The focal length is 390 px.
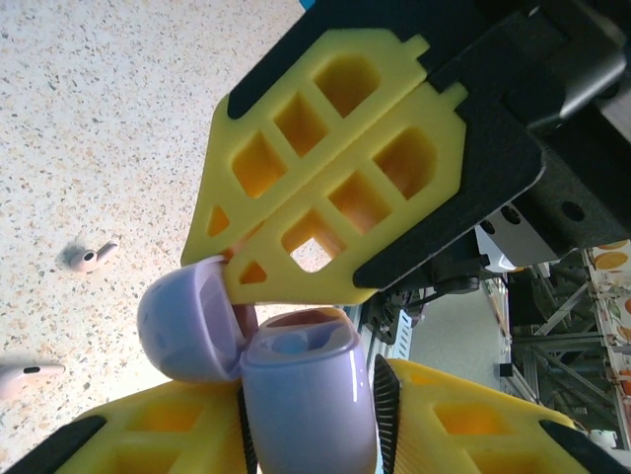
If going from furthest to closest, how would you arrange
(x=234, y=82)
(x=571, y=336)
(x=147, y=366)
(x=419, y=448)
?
(x=571, y=336) → (x=234, y=82) → (x=147, y=366) → (x=419, y=448)

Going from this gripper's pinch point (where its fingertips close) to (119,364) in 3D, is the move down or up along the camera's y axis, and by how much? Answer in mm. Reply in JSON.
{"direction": "down", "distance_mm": 50}

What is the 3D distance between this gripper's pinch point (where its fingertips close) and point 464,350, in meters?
0.686

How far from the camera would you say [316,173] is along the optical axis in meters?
0.074

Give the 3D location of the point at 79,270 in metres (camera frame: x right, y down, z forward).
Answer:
(-0.149, 0.021, 0.240)

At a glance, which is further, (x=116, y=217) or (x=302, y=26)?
(x=116, y=217)

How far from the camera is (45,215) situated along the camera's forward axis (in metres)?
0.238

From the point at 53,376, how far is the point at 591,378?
3.904 m

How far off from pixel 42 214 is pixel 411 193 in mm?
248

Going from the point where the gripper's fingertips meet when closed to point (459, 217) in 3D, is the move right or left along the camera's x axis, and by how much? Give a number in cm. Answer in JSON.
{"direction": "right", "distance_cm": 2.4}

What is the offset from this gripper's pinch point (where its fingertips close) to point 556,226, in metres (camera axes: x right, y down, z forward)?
(0.062, -0.037, 0.007)

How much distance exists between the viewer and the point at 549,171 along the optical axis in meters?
0.091

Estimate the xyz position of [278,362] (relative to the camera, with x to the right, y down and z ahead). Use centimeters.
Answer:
(-0.6, 2.2, 6.7)

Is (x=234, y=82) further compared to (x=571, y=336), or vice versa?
(x=571, y=336)

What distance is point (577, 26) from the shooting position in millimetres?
64

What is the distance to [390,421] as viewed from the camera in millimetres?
77

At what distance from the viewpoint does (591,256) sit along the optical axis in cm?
314.5

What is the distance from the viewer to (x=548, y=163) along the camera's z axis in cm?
9.0

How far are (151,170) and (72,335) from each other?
0.133 m

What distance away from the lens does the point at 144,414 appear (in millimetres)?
68

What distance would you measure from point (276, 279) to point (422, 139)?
3.8 cm

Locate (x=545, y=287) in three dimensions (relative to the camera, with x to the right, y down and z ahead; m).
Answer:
(1.897, 0.423, 3.136)

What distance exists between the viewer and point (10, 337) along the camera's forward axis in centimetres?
21.0

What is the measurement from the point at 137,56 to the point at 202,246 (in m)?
0.308

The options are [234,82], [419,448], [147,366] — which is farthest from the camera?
[234,82]

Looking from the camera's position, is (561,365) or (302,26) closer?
(302,26)

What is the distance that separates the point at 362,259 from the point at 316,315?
0.022 metres
